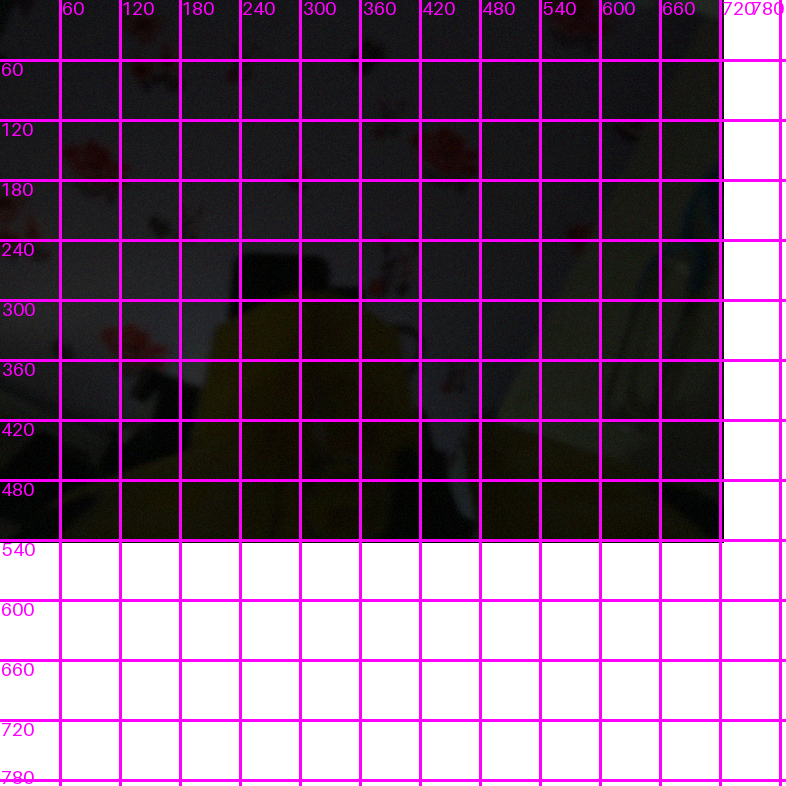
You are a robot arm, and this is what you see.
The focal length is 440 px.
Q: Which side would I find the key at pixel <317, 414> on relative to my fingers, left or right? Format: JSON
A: {"result": "left"}
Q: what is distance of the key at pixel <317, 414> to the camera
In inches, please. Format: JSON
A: {"result_in": 3.5}
